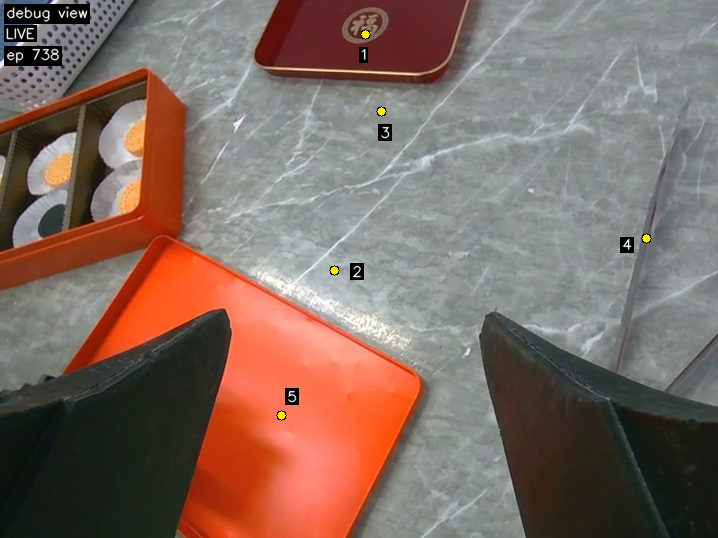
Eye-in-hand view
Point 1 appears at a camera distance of 19.8 inches.
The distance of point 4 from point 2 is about 10.2 inches.
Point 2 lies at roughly 16.1 inches from the camera.
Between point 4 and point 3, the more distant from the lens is point 3.
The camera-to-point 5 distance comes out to 14.6 inches.
